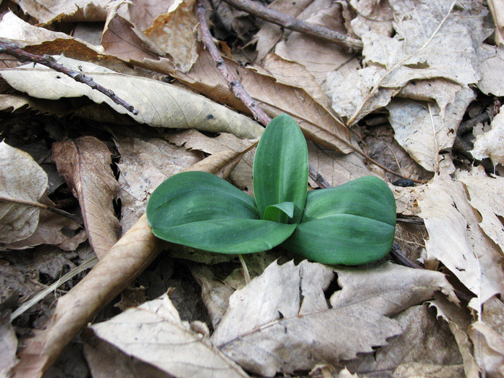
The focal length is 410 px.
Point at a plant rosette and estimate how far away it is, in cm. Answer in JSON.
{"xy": [277, 208], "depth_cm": 18.4}
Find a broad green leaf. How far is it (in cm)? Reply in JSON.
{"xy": [211, 215], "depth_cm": 18.0}
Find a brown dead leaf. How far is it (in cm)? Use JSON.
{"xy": [91, 188], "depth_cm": 19.8}
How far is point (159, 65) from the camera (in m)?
0.26
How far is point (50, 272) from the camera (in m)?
0.18
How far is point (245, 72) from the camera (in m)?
0.28
